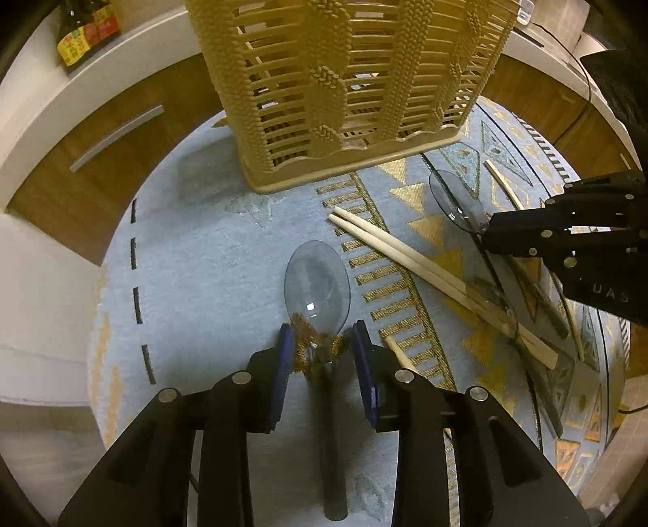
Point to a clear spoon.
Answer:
(317, 283)

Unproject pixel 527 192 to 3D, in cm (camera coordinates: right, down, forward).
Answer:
(18.6, -7.0, 16.3)

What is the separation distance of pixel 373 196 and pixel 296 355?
0.109 m

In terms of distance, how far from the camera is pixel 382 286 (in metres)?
0.139

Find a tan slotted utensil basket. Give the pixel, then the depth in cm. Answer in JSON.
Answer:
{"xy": [348, 81], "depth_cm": 9.5}

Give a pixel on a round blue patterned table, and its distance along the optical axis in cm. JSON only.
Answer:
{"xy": [194, 243], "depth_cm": 14.9}

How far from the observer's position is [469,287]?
0.136 meters

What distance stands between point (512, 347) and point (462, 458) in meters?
0.111

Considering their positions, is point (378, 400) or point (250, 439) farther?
point (250, 439)

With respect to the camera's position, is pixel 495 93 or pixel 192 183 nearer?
pixel 192 183

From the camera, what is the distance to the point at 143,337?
129mm

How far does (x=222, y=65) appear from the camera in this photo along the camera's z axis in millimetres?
69

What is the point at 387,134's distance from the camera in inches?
5.58

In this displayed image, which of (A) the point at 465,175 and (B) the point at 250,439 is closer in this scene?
(B) the point at 250,439

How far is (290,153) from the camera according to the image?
0.442ft

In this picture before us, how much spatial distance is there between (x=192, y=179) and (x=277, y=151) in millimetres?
83

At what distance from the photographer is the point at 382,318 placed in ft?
0.436

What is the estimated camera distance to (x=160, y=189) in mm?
164

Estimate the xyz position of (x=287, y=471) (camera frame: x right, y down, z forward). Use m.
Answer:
(-0.020, 0.114, 0.106)

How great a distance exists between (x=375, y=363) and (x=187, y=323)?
0.111 metres
